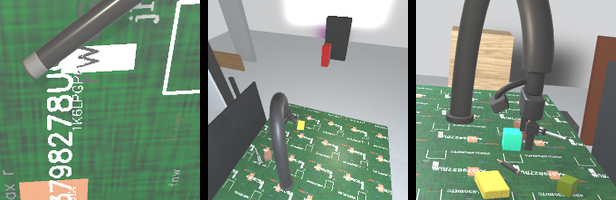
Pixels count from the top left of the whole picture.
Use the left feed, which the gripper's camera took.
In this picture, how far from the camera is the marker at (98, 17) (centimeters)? 15.8 centimeters
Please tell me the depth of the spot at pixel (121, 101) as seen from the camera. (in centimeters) 19.2 centimeters
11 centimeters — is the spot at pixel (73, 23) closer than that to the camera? No
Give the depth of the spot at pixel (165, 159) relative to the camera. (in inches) 8.5 inches
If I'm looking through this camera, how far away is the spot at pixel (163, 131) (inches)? 8.1 inches
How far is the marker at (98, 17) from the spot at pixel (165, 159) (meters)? 0.101 meters
